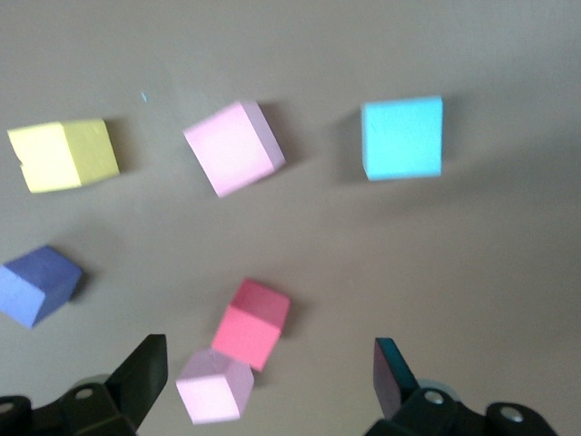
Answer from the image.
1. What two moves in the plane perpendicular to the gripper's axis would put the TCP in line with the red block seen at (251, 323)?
The in-plane displacement from the gripper axis to the red block seen at (251, 323) amounts to 0.032 meters to the left and 0.059 meters down.
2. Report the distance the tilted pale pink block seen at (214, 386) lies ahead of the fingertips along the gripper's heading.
About 0.218 meters, forward only.
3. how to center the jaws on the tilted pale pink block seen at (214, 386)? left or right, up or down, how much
About 0.079 meters to the left and 0.143 meters down.
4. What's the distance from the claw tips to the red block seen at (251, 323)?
0.203 meters away.
